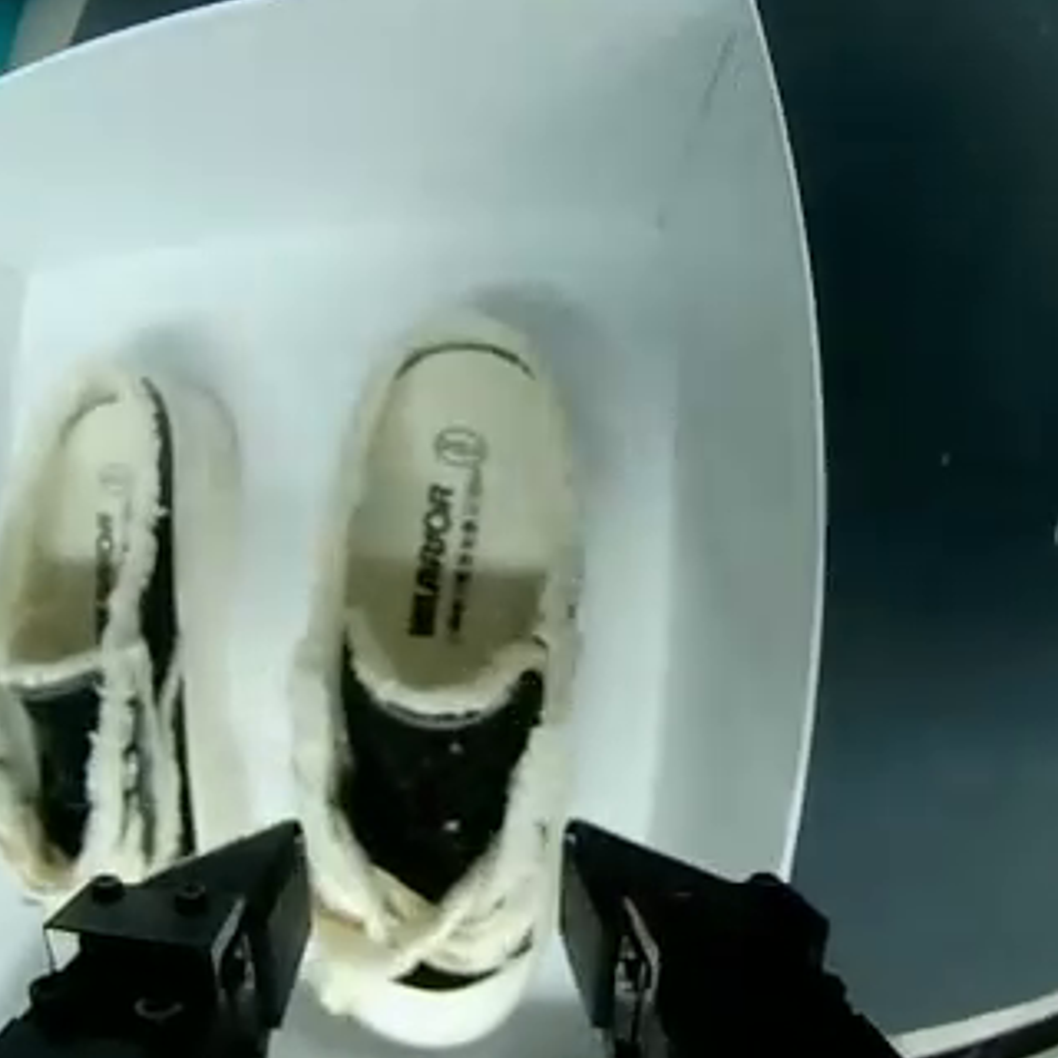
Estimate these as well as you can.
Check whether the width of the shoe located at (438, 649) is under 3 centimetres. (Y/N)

N

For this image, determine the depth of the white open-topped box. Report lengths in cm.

23

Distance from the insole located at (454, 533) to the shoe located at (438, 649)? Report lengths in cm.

4

